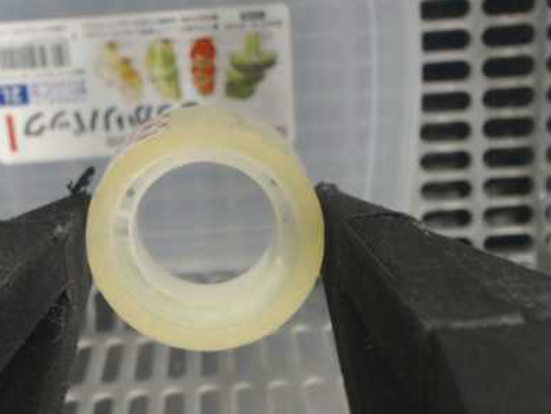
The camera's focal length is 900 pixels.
Question: In this picture, how far from the camera is the spot at (14, 68)?
(a) 6.4 inches
(b) 26.1 inches
(c) 3.2 inches
(d) 12.9 inches
Answer: (d)

Question: What's the distance to the cellophane tape seen at (204, 248) from the camera position?
(a) 44.7 inches
(b) 14.0 inches
(c) 30.4 inches
(d) 20.6 inches
Answer: (b)

Question: depth of the spot at (522, 226)
(a) 17.5 inches
(b) 35.4 inches
Answer: (a)

Question: What depth would a depth sensor at the camera report for the spot at (378, 307)?
(a) 10.4 inches
(b) 4.8 inches
Answer: (b)

Question: Can you see whether the spot at (141, 165) or the spot at (94, 166) is farther from the camera?
(a) the spot at (94, 166)
(b) the spot at (141, 165)
Answer: (a)

